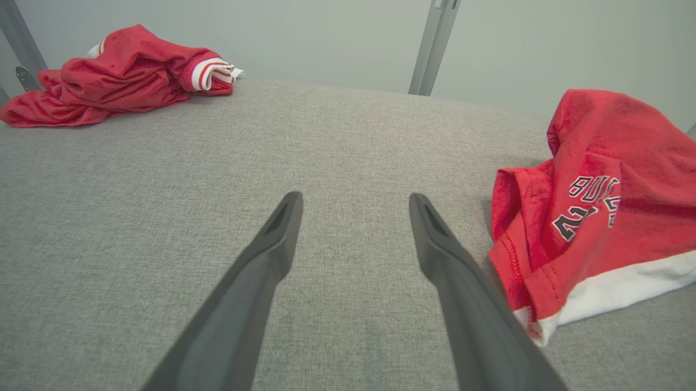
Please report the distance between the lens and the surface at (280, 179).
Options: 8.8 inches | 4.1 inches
8.8 inches
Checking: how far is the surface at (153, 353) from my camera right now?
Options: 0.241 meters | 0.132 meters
0.132 meters
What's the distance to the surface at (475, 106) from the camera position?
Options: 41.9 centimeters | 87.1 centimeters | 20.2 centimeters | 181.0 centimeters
41.9 centimeters
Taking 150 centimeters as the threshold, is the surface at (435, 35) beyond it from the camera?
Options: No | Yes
No
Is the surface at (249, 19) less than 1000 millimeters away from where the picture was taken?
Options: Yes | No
Yes
